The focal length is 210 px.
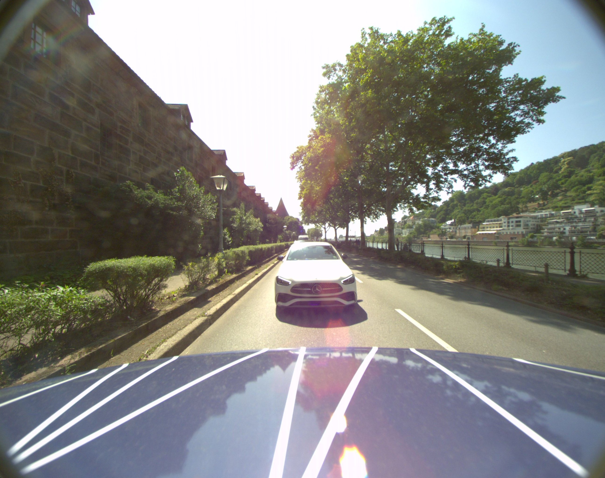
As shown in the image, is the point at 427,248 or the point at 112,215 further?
the point at 427,248

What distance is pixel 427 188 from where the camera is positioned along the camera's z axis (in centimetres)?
2399

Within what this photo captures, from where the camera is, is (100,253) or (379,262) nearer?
(100,253)

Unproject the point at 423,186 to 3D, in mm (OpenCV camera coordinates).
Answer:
(13549, -6154, 24011)

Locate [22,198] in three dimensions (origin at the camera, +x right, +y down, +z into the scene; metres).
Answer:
(-7.78, -1.17, 5.88)

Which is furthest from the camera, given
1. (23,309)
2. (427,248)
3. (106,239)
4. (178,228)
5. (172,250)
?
(427,248)

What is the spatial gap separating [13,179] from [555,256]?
1821cm

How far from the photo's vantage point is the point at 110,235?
308 inches

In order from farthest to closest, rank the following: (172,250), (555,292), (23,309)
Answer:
(172,250) > (555,292) > (23,309)

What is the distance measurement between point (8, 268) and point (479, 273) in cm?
1386

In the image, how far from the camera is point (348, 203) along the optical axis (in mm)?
41606

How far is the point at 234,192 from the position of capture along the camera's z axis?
2433 centimetres

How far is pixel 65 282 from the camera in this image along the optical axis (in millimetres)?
5652

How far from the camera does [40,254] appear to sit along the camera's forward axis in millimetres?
6271

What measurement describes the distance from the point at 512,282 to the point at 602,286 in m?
3.73

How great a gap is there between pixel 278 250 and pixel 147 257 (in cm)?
1099

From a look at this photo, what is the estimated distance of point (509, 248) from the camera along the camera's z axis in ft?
34.2

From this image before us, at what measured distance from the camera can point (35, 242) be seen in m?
6.16

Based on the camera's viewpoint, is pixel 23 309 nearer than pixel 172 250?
Yes

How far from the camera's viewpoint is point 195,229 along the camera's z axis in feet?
38.4

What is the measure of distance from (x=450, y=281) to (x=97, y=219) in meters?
13.3

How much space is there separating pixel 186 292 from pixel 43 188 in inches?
224

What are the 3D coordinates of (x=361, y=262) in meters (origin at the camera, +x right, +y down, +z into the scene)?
(4.23, 1.52, 15.58)
